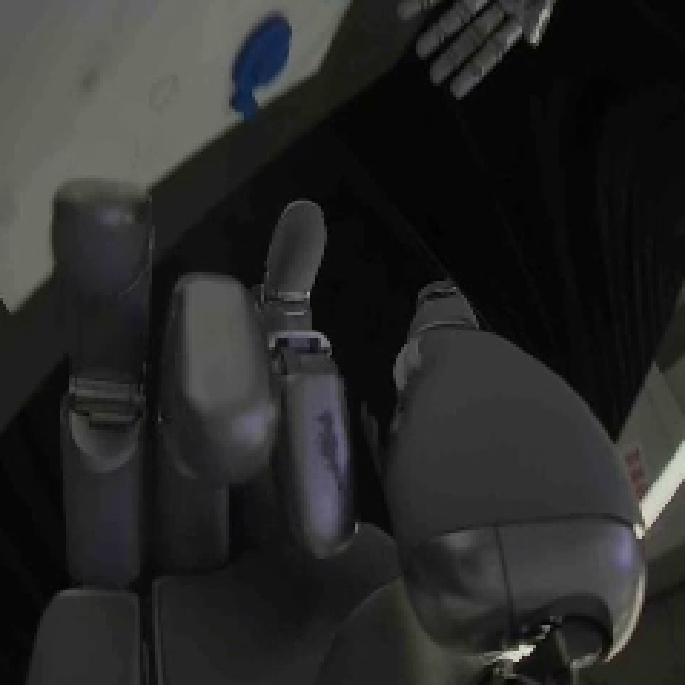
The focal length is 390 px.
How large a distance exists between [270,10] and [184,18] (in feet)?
0.348

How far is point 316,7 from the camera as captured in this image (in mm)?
322

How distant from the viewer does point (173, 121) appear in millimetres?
270

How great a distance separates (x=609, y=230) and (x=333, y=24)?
104.8cm

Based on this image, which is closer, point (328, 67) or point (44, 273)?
point (44, 273)

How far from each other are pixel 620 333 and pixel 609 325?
0.073 metres

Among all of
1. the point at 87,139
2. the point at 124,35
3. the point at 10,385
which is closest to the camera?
the point at 124,35

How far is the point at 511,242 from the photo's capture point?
1039mm

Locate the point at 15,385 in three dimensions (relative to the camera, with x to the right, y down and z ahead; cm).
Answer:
(-32.3, 4.0, 30.3)

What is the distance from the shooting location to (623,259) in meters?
1.052

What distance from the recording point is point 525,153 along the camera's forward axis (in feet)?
3.102

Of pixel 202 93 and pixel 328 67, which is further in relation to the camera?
pixel 328 67

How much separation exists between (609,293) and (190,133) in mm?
1264

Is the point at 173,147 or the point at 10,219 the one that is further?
the point at 173,147

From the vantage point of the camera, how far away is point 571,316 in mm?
1076

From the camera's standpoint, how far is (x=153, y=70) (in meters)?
0.199

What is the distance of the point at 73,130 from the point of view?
170 mm

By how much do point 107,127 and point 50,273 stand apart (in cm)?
12.3

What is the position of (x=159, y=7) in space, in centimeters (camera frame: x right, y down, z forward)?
(-9.7, -13.9, 15.9)

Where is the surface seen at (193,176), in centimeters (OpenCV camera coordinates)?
(-15.9, -13.9, 37.7)

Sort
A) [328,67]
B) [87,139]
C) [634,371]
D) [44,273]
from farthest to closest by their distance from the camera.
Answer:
[634,371] > [328,67] > [44,273] > [87,139]

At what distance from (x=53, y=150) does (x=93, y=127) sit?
1.11 inches

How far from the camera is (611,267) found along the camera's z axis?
105.4cm
